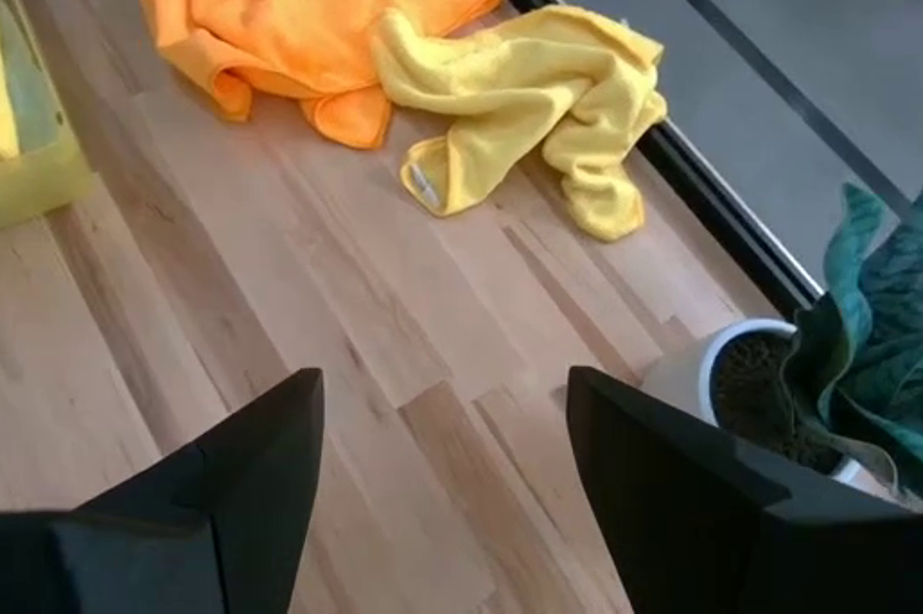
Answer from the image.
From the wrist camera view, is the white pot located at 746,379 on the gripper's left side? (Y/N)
N
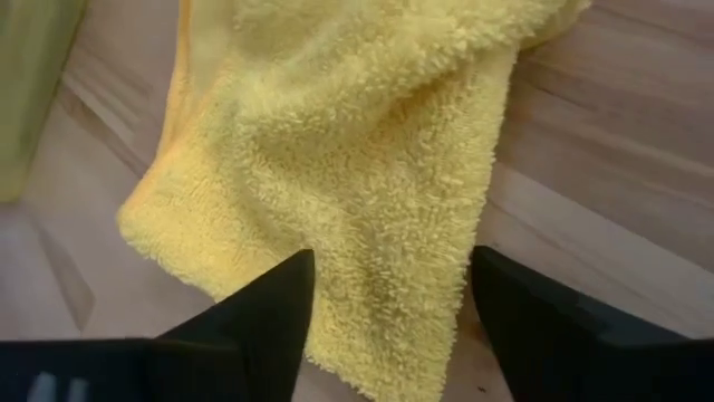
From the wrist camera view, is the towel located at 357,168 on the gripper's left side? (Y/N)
Y
